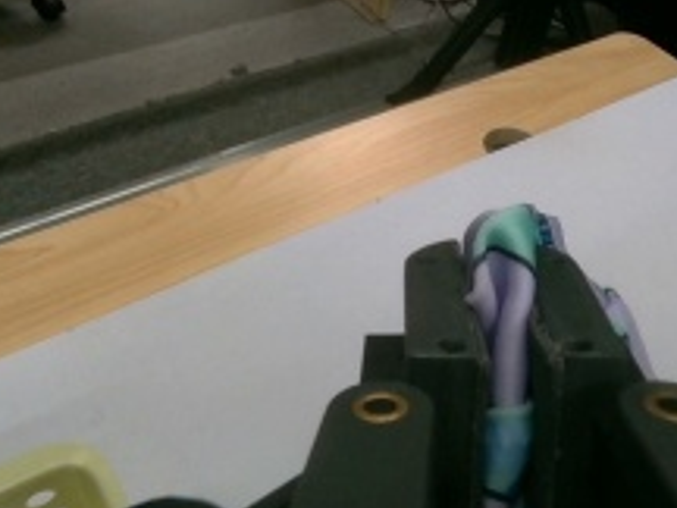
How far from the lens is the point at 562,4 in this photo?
1.463 meters

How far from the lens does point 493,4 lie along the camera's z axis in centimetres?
146.3

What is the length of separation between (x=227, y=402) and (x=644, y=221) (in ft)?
1.000

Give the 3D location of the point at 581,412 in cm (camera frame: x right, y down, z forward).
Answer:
(2.8, 1.8, 7.5)

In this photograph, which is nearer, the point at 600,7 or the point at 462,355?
the point at 462,355

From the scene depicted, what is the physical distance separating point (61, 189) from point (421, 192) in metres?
1.011

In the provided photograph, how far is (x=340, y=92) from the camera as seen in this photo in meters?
1.554

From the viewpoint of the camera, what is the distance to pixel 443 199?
457 mm

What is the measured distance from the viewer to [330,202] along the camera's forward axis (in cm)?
47.8

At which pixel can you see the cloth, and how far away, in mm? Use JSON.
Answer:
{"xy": [506, 274], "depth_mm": 99}

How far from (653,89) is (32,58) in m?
1.371

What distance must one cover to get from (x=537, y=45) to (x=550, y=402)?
1.644 meters

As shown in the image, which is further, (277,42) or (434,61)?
(277,42)

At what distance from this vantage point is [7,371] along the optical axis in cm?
35.6

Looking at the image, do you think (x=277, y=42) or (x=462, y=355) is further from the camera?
(x=277, y=42)

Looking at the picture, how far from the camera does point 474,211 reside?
45.2 cm

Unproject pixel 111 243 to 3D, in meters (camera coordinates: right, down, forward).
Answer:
(-0.140, -0.007, 0.442)

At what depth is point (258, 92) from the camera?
1531 millimetres
